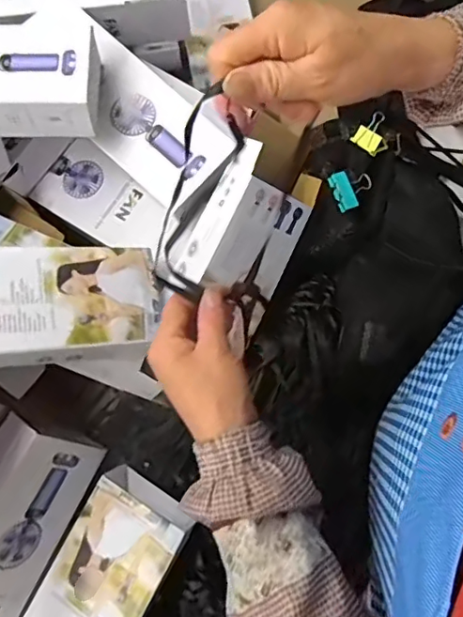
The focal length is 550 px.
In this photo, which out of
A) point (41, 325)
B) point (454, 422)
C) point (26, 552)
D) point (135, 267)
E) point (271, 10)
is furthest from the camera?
point (26, 552)

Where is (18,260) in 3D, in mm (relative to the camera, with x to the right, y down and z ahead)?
(-184, -45, 497)

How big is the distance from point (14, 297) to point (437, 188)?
18.36 inches

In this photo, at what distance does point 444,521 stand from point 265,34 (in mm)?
268

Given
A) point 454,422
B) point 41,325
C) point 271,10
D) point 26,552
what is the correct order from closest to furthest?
point 271,10 < point 454,422 < point 41,325 < point 26,552

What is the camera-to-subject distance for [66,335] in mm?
489

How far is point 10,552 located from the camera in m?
0.587

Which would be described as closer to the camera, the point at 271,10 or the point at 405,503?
the point at 271,10

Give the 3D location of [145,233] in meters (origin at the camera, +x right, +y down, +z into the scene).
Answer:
(-0.091, -0.083, 0.590)

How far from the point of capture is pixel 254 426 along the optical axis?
38.6cm

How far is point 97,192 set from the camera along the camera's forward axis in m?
0.618

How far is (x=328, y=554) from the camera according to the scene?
380 mm

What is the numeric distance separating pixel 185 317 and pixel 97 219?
25.2 centimetres

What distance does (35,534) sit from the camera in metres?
0.600

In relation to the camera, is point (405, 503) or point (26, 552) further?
point (26, 552)

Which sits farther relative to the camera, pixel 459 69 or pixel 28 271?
pixel 28 271

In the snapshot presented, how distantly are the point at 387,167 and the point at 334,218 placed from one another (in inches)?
3.49

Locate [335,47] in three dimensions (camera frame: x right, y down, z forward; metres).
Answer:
(0.054, -0.135, 0.261)

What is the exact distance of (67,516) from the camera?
0.616 metres

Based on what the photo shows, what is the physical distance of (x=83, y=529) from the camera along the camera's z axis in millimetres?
566

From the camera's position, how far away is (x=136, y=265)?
544mm

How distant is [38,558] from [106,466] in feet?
0.325

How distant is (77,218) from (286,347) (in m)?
0.271
